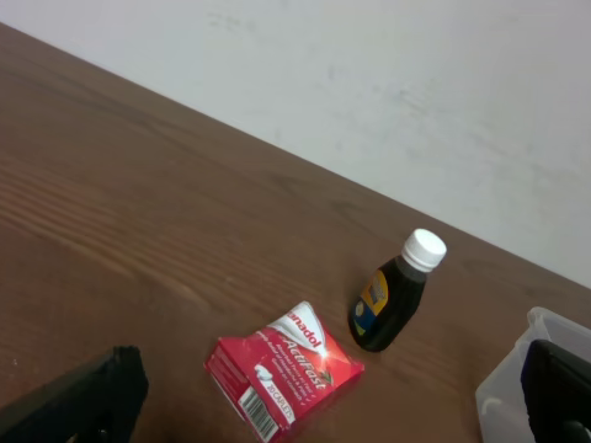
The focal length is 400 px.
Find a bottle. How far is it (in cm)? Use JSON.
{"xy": [383, 309], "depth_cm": 32.5}
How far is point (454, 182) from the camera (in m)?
0.608
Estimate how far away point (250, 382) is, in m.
0.244
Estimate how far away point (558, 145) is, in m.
0.566
